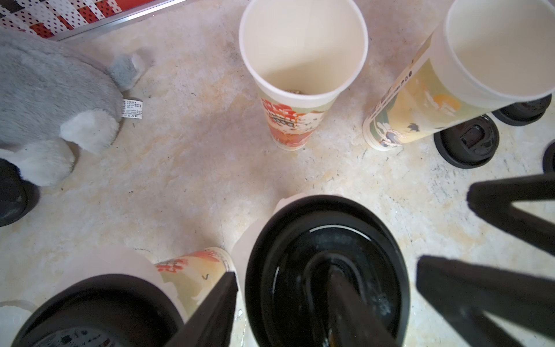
- the spot at pixel (216, 139) or the spot at pixel (476, 328) nearer camera: The spot at pixel (476, 328).
- measured depth of the spot at pixel (143, 44): 0.32 m.
- farther from viewpoint the spot at pixel (408, 247) vs the spot at pixel (246, 11): The spot at pixel (408, 247).
- the spot at pixel (507, 147) depth (from camera): 0.30 m.
- range the spot at pixel (246, 11) to the spot at pixel (216, 139): 0.19 m.
- point-to-point distance the spot at pixel (507, 147)–the spot at pixel (143, 44): 0.60 m.
